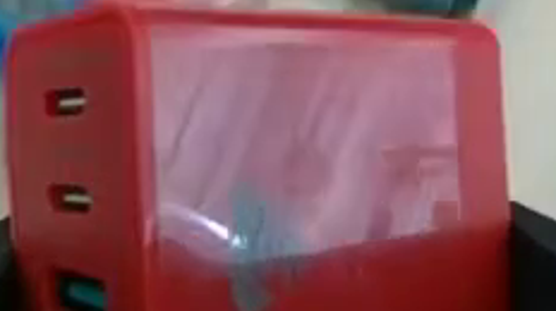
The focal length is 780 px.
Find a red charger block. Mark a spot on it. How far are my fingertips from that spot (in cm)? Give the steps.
Where the fingertips would meet: at (268, 230), depth ~ 10.9 cm
Red charger block: at (262, 187), depth ~ 7.6 cm
Forward = object depth - fingertip depth = 7.6 - 10.9 = -3.3 cm
Right of the fingertips ~ -0.4 cm
Down from the fingertips ~ -1.0 cm
Distance = sqrt(forward**2 + right**2 + down**2) = sqrt((-3.3)**2 + (-0.4)**2 + (-1.0)**2) = 3.5 cm
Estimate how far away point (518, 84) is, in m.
0.249
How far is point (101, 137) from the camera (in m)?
0.074
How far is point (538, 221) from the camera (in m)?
0.096
